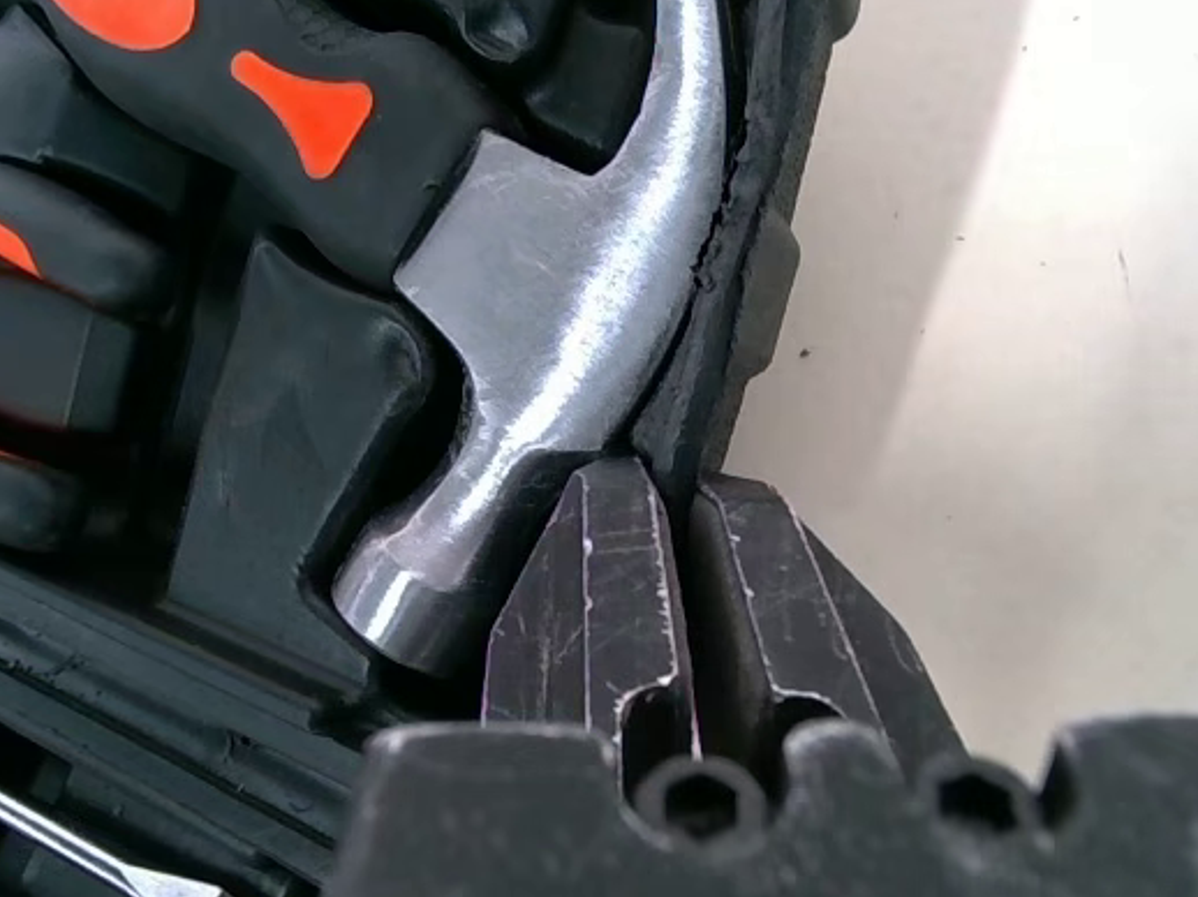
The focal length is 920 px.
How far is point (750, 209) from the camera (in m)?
0.091
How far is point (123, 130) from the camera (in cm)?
12.9
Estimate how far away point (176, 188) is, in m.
0.130
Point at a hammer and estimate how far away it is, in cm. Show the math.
Position in the image: (565, 260)
Opposite edges: (344, 617), (716, 15)
Size in pixels = √((716 − 344)² + (617 − 15)²) = 708 px
True size ≈ 7.3 cm
Distance from the camera = focal length × true size ÷ size in pixels = 920 × 7.3 ÷ 708 = 9.5 cm
